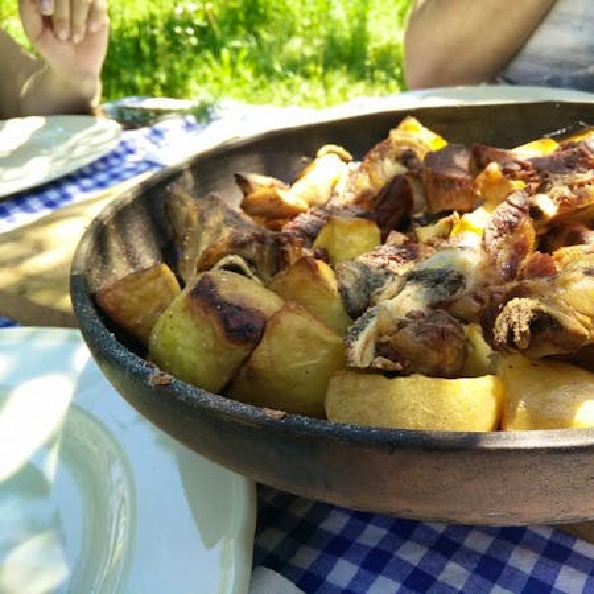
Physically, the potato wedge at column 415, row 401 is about 0.065 meters in length.
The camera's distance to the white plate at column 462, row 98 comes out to 0.891 meters.
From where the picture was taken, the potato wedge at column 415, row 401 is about 0.429 meters away.
